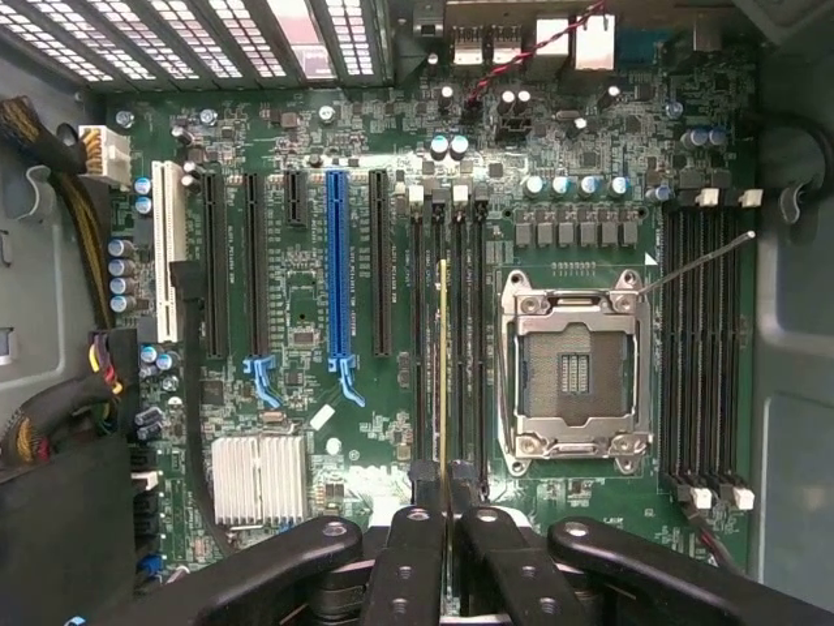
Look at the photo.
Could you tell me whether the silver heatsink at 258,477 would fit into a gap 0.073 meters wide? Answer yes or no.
Yes.
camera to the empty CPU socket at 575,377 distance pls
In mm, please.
255
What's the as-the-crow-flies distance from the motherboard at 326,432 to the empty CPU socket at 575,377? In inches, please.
5.0
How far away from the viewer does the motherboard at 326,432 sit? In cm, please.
26.1
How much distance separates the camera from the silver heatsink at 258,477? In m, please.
0.256
